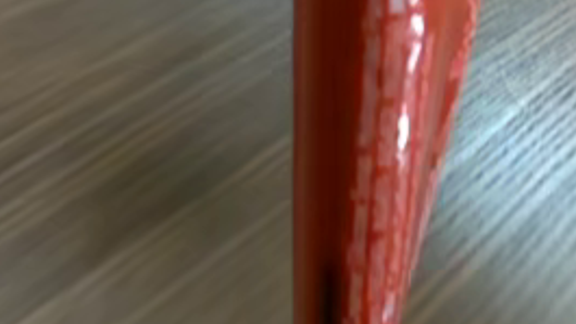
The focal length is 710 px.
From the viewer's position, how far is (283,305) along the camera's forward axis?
166mm

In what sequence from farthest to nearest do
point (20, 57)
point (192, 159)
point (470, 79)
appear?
point (470, 79)
point (192, 159)
point (20, 57)

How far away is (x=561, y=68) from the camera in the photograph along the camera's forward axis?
205 mm

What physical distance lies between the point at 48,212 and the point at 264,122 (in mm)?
47

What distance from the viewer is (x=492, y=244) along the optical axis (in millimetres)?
203

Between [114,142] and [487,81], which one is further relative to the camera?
[487,81]

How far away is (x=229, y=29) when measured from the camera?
0.145 metres

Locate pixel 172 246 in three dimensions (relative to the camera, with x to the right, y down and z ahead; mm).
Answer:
(-23, 17, 147)

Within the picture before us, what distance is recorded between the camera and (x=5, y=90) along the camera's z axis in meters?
0.125

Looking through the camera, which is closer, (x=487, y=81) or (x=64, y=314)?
(x=64, y=314)

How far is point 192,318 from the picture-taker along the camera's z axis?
0.153m

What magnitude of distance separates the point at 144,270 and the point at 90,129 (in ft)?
0.102

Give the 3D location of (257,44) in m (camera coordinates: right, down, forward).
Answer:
(-0.006, -0.024, 0.149)

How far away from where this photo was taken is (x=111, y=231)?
0.140 meters

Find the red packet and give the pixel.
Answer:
(381, 109)

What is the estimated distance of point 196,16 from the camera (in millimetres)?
141

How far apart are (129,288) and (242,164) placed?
0.034 meters

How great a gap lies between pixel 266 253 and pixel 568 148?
10.9 centimetres
